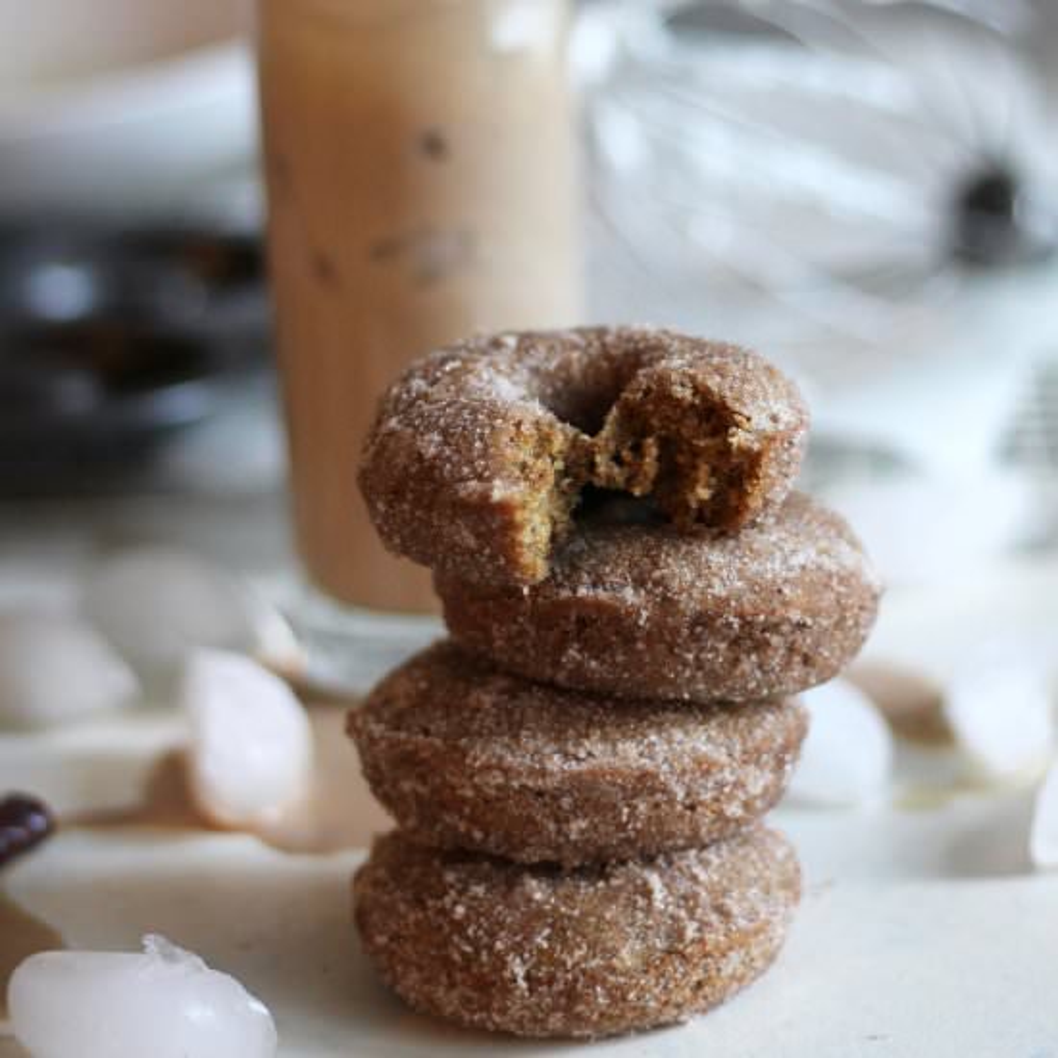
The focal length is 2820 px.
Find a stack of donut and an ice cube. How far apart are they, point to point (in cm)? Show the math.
Stack of donut: pixel (593, 680), depth ~ 45.6 cm
Ice cube: pixel (245, 741), depth ~ 55.4 cm
Offset in the image plane ~ 6.8 cm
Depth offset = 55.4 - 45.6 = 9.8 cm
Total distance = sqrt(offset in the image plane**2 + depth offset**2) = sqrt(6.8**2 + 9.8**2) = 11.9 cm
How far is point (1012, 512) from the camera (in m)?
0.694
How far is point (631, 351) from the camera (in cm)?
48.1
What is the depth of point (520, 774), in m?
0.451
